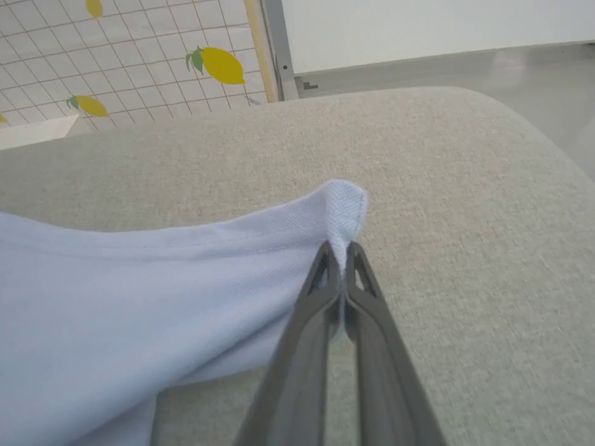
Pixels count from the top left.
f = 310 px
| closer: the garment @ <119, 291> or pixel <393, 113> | The garment @ <119, 291> |
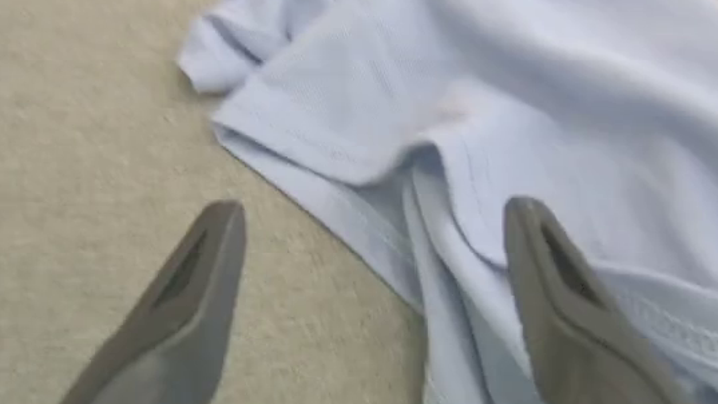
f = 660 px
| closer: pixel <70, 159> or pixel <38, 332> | Pixel <38, 332> |
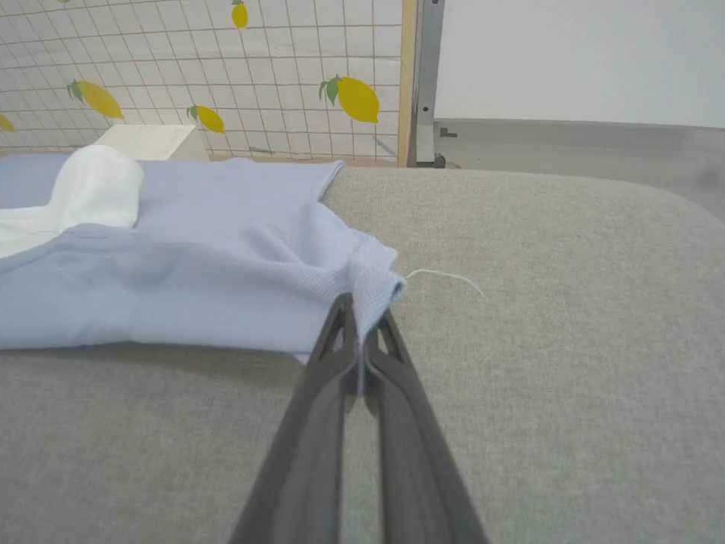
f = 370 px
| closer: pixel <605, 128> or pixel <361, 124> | Pixel <361, 124> |
